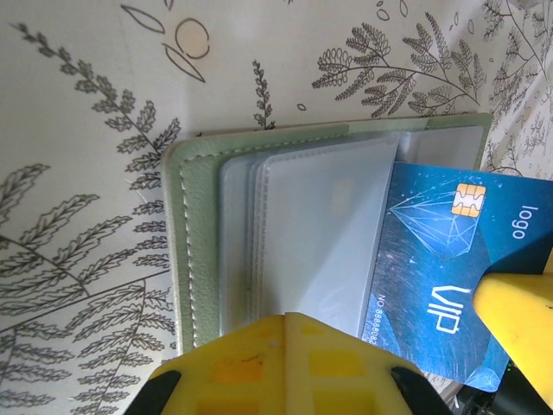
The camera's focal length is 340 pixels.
measured depth of pixel column 223, row 155: 0.076 m
depth at the blue credit card located at column 449, row 251: 0.114 m
pixel column 365, row 44 range from camera: 0.098 m
pixel column 537, row 82 depth (from camera): 0.200 m
pixel column 486, row 157 observed depth: 0.186 m
pixel column 344, row 171 depth from viewpoint: 0.098 m
pixel column 344, row 86 depth value: 0.098 m
pixel column 282, row 294 camera range: 0.097 m
